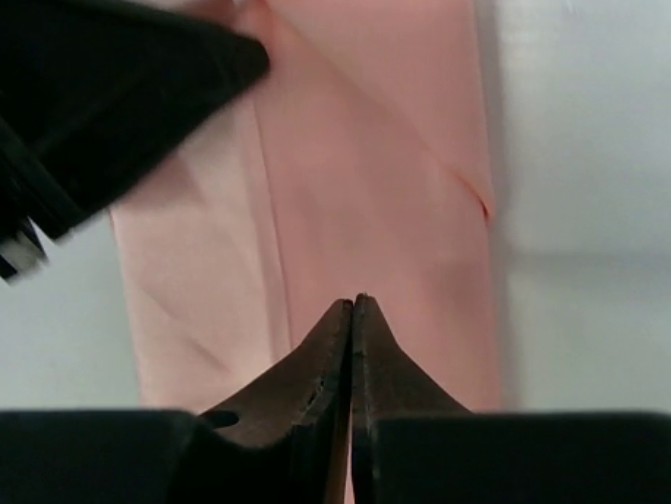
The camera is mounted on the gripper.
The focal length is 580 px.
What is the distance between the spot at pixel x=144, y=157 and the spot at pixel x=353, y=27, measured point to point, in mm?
76mm.
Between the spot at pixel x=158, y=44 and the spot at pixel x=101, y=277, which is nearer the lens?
The spot at pixel x=158, y=44.
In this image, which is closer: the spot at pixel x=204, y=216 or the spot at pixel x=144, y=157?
The spot at pixel x=144, y=157.
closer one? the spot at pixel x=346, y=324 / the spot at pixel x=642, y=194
The spot at pixel x=346, y=324.
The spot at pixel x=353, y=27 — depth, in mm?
182mm.
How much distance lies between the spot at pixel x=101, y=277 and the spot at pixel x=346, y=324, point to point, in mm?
177mm.
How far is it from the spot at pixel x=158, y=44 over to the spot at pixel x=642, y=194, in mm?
148mm.
